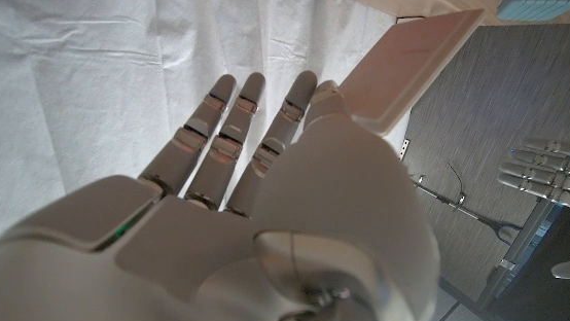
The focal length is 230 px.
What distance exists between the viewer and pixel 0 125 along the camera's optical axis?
31.0 centimetres

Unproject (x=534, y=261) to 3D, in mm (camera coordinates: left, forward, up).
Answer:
(-1513, 1523, -570)

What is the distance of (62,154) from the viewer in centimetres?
36.3

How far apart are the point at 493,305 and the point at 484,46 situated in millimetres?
1618

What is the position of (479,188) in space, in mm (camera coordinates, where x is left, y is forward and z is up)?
(-1347, 1698, -181)

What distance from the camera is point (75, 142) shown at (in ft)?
1.198

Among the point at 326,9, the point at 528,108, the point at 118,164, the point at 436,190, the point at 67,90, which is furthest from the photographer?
the point at 436,190

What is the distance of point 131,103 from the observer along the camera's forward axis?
1.298 ft

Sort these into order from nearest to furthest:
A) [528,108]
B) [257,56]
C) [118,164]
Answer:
[118,164], [257,56], [528,108]

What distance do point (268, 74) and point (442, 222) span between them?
6.337 ft

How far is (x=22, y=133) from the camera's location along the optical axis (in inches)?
12.84

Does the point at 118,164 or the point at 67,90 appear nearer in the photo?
the point at 67,90

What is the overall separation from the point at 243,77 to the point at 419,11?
50.5cm

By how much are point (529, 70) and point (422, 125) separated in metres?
0.622

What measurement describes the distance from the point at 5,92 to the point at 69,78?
3.10 inches

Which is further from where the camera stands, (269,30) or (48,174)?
(269,30)

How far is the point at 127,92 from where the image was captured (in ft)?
1.265

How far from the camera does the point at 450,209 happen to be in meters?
1.834

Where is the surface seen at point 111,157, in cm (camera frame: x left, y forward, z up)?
(32.6, 40.4, 0.4)

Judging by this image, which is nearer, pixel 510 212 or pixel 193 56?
pixel 193 56

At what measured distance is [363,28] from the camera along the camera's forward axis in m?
0.656

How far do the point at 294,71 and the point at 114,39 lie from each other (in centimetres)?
39.9

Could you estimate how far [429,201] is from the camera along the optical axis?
192.8 cm
